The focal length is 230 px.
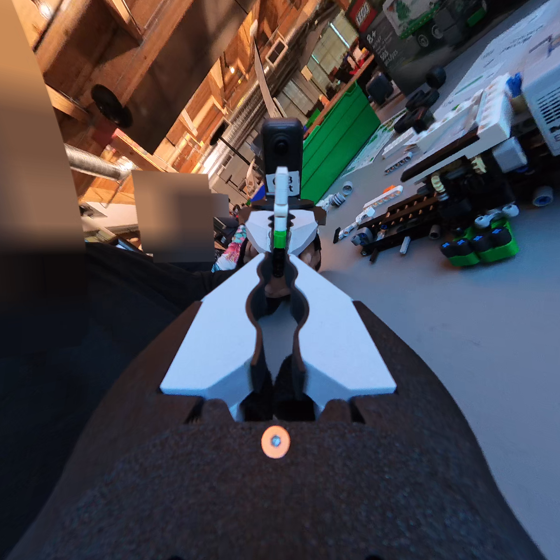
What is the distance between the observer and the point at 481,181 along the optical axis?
0.409 ft

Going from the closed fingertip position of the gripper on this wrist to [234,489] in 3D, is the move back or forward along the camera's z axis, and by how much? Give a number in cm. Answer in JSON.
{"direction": "back", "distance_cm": 10.9}

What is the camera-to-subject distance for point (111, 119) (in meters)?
3.175

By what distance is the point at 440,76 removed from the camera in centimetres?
35.3

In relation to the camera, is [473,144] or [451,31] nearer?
[473,144]

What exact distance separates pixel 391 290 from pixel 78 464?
19.1cm

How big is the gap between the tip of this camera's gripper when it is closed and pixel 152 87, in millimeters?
4573

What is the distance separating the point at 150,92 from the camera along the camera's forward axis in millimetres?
3355

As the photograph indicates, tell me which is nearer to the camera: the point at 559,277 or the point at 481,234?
the point at 559,277

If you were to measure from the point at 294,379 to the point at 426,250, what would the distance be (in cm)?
15.9

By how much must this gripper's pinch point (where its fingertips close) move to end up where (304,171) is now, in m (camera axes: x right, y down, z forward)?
(0.055, -0.226, 0.373)

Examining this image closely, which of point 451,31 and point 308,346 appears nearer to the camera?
point 308,346

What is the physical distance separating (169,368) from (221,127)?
4515mm

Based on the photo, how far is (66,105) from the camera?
9.189 feet

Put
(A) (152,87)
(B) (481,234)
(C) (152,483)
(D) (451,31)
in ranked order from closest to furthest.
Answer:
(C) (152,483) → (B) (481,234) → (D) (451,31) → (A) (152,87)

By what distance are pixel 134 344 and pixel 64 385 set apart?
0.071 metres

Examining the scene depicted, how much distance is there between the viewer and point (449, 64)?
39.5cm

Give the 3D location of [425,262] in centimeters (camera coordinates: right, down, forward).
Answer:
(10.8, -1.3, 17.5)

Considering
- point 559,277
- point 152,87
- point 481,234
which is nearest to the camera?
point 559,277

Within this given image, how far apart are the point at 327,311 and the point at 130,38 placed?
15.696 feet

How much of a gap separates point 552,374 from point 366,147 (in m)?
0.527

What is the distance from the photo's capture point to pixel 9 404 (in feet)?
0.605

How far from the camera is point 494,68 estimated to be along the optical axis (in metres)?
0.258

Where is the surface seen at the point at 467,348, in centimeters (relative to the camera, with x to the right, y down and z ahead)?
(9.4, 3.5, 11.8)

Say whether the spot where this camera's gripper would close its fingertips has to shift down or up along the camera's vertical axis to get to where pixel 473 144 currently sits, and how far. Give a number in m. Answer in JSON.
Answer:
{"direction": "up", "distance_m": 0.051}

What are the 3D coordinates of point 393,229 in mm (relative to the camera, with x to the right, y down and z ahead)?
(109, -49, 224)

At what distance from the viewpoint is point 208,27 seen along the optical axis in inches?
129.00
